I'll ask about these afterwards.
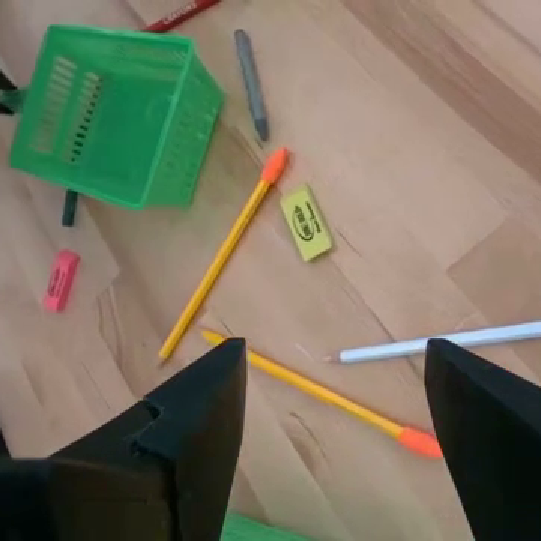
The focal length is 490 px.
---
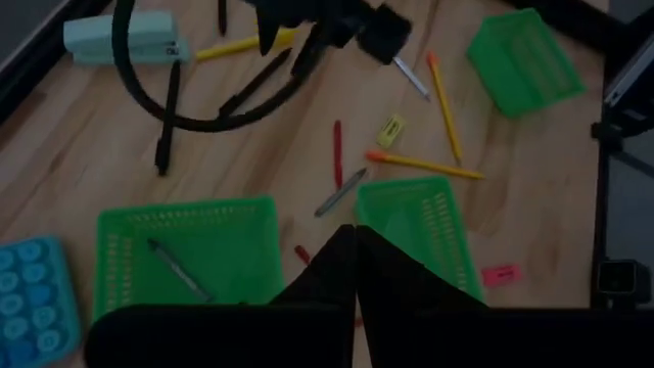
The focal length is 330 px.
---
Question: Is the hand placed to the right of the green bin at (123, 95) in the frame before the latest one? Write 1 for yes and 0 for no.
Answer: 1

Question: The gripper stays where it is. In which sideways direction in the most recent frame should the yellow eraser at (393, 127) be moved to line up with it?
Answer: Left.

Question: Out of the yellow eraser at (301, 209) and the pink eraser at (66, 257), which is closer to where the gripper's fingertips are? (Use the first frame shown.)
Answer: The yellow eraser.

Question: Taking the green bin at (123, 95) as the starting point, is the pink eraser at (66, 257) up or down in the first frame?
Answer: Down.

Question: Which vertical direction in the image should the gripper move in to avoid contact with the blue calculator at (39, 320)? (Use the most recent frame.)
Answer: Up.

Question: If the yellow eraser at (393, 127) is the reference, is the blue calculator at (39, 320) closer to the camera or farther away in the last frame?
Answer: Closer.

